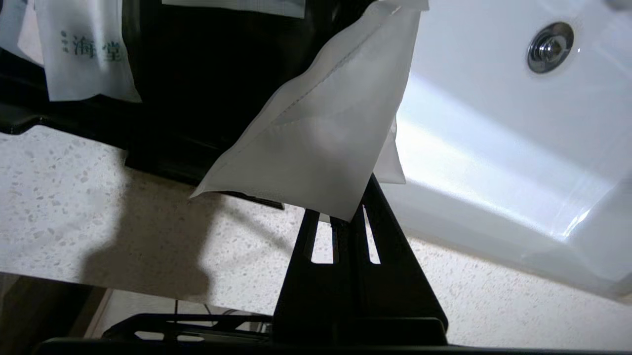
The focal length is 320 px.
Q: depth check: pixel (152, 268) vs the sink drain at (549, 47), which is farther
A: The sink drain at (549, 47) is further away.
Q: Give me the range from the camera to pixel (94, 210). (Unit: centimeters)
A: Depth: 22.1 centimeters.
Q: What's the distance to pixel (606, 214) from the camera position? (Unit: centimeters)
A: That's 47.5 centimeters.
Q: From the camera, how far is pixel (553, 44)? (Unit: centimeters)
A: It's 38.5 centimeters away.
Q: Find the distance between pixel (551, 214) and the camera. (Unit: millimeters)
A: Its depth is about 497 millimeters.
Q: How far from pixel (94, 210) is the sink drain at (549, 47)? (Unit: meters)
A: Around 0.505 meters.
